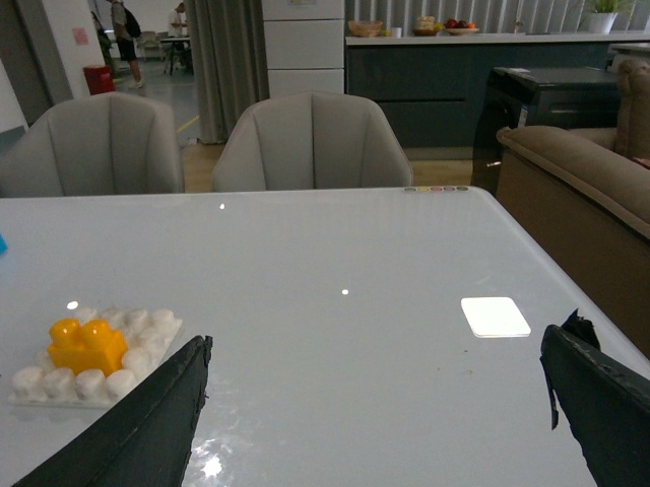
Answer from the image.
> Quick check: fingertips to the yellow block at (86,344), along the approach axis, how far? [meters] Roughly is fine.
I'd say 0.21 meters.
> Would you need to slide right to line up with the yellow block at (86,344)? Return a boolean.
False
